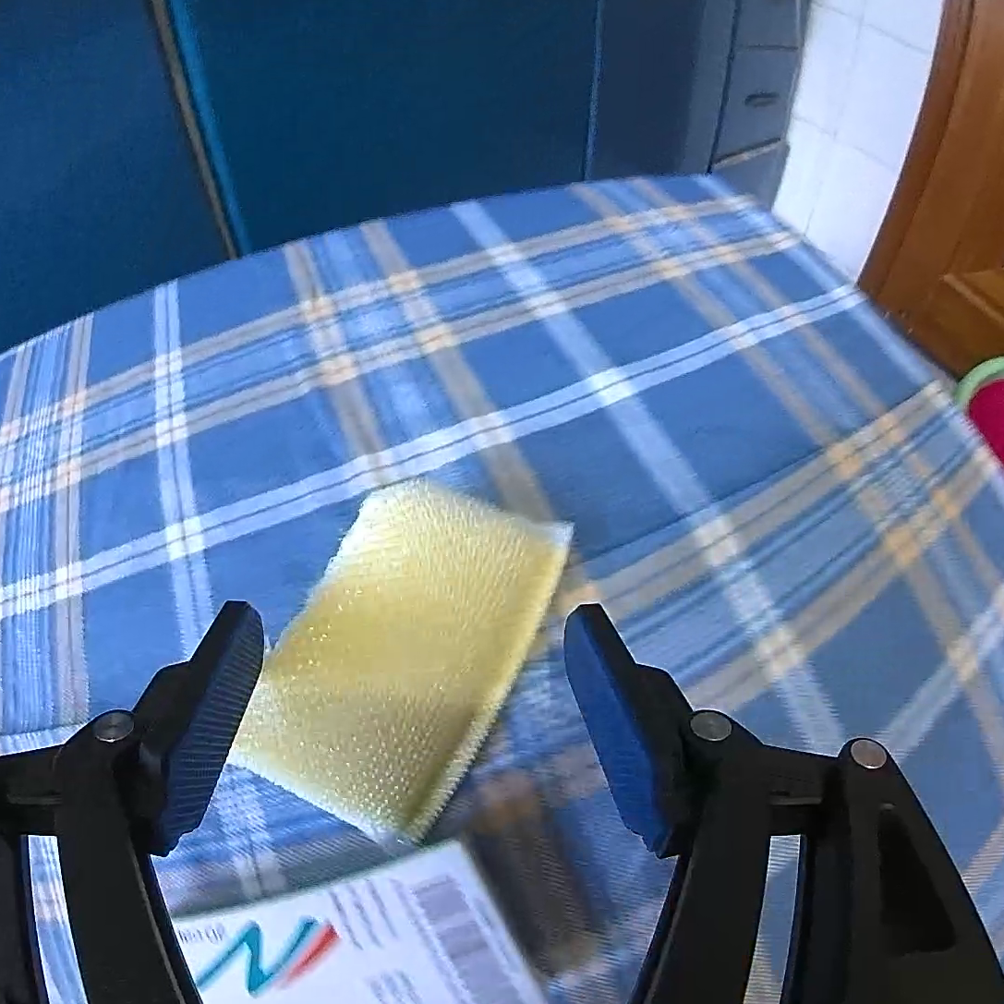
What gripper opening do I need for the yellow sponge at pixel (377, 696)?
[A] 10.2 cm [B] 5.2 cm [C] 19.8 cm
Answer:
B
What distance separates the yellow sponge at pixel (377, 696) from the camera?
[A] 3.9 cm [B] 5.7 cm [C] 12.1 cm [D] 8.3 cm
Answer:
C
